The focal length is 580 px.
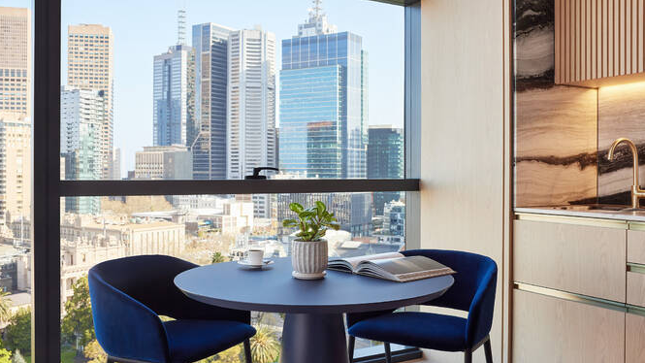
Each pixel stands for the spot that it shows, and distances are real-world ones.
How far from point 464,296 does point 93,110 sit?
1848mm

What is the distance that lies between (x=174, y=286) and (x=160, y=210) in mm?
478

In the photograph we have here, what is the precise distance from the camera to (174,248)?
9.19 ft

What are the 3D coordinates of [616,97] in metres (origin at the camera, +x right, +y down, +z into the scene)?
(1.58, -0.45, 3.15)

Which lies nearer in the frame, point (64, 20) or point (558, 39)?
point (64, 20)

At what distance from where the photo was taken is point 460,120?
320 cm

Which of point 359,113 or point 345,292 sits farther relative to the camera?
point 359,113

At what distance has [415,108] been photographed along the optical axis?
11.6 ft

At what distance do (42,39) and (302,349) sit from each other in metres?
1.69

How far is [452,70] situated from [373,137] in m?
0.58

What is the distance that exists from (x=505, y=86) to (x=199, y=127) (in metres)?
1.54

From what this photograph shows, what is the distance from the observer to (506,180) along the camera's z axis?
292cm

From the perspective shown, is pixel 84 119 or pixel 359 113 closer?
pixel 84 119

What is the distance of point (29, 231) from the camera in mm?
2464

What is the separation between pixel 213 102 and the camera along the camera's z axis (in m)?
2.93

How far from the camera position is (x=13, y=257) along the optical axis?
8.06 feet

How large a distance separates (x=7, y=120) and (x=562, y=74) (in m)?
2.66

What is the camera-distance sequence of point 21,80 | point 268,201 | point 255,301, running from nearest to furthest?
point 255,301 < point 21,80 < point 268,201

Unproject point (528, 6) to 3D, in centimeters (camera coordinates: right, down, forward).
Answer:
(104, -89, 296)

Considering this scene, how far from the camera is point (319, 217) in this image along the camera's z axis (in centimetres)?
203

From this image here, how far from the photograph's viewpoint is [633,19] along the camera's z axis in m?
2.70

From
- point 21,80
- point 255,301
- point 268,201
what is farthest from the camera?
point 268,201

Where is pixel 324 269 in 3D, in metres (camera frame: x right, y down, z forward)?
(0.01, 0.31, 2.03)
